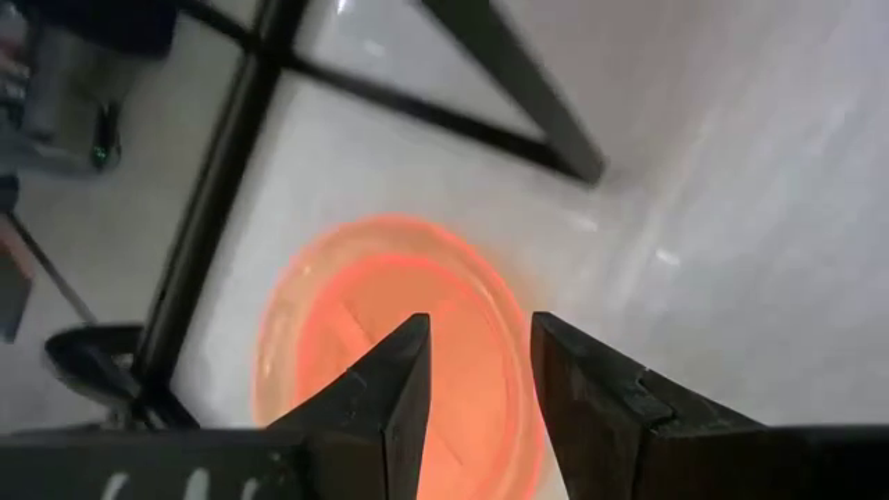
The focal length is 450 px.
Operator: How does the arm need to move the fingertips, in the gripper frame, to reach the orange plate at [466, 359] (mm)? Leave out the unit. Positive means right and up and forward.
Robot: (-2, -58, 78)
